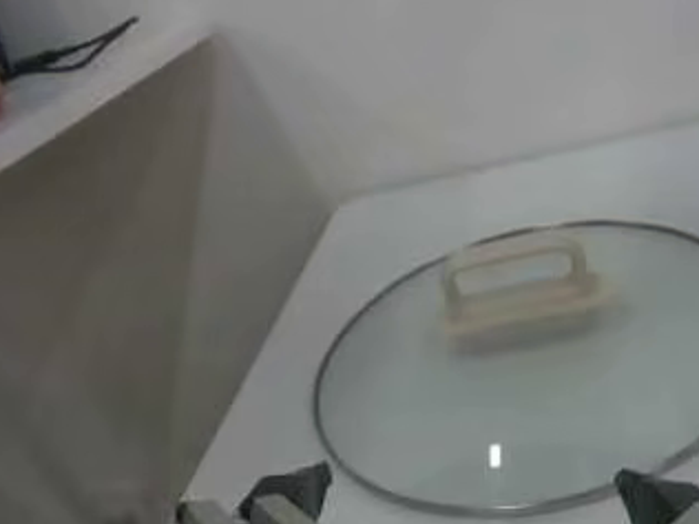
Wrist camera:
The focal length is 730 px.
camera range to pixel (432, 34) - 66 centimetres.
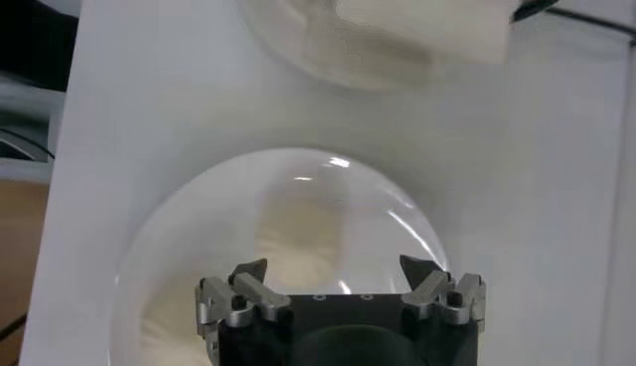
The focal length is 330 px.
camera range to the blurred bun @ (299, 238) - 31 centimetres.
